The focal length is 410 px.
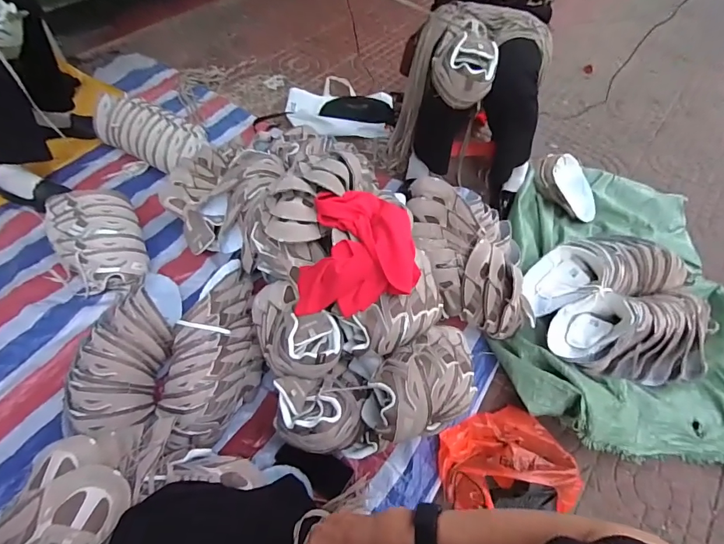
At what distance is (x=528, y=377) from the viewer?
907 mm

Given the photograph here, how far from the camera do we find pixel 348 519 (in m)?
0.428

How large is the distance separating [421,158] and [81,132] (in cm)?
114.7

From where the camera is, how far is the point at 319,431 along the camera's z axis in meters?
0.663

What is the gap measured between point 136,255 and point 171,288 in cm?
11.4

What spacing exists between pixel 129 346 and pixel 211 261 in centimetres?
38.2

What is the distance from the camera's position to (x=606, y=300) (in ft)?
3.247

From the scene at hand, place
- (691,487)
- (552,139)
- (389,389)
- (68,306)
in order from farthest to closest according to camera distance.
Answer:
1. (552,139)
2. (68,306)
3. (691,487)
4. (389,389)

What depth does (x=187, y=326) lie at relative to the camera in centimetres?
87.4

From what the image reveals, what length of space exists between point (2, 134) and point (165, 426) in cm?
98.0

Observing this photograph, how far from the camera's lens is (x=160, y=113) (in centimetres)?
131.5

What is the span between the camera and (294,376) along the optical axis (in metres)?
0.749

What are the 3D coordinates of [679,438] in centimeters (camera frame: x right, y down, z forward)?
(71.5, 37.5, 88.8)

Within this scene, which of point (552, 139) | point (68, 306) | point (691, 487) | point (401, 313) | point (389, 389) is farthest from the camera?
point (552, 139)

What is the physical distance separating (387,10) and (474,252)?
160.7 centimetres

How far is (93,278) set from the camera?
100.2 centimetres

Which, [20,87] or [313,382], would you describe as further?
[20,87]

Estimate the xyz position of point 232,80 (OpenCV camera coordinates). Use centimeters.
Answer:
(-50.9, -74.7, 165.5)

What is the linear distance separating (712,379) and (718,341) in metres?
0.100

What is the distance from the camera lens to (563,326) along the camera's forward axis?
3.291 feet

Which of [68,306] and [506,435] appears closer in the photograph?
[506,435]

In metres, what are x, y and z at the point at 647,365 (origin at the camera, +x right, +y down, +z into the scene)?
(0.690, 0.226, 0.962)

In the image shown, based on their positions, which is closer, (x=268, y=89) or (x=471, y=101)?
(x=471, y=101)
